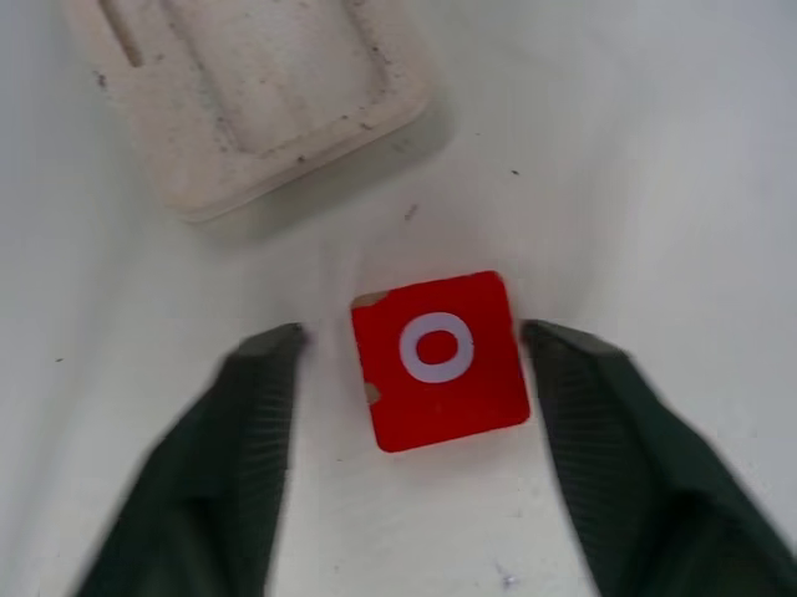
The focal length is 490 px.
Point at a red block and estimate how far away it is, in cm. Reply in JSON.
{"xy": [436, 341], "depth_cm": 10.1}
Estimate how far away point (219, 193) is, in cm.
10.3
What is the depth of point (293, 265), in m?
0.11
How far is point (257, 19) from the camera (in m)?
0.11
